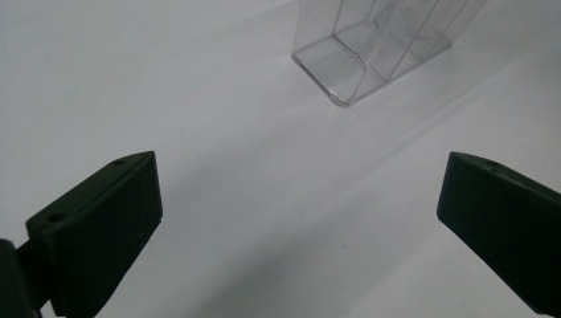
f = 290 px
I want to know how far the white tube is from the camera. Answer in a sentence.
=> This photo doesn't show any white tube.
The box is how far from the camera? Tell me briefly.
=> 6.2 inches.
